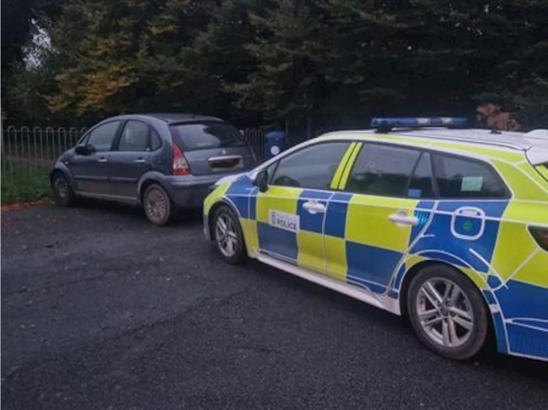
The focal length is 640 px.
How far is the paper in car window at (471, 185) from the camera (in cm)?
406.6
